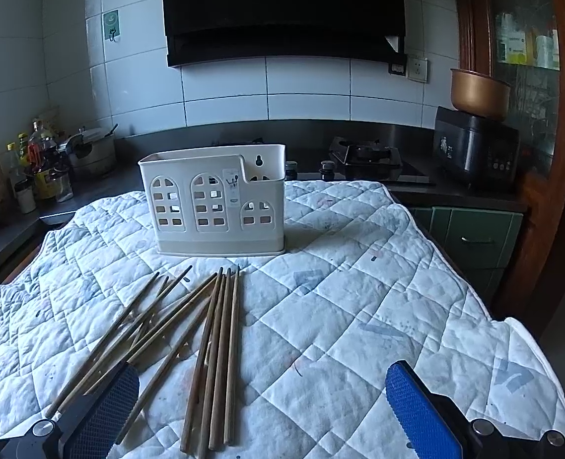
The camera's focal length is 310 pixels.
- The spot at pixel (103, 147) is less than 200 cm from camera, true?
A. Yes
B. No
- A
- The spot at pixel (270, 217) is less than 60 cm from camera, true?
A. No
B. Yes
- B
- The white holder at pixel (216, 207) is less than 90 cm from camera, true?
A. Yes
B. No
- A
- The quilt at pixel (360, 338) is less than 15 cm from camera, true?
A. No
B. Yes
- A
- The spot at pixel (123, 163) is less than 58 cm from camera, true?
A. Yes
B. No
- B
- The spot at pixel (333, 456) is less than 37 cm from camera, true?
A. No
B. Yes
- B
